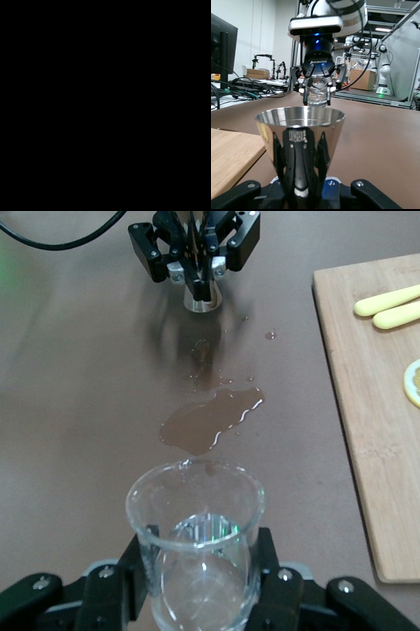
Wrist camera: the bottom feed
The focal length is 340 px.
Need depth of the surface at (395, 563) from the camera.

21.4 cm

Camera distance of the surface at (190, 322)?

40.6 cm

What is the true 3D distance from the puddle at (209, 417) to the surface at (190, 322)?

13.9 cm

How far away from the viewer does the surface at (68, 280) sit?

51.4 cm

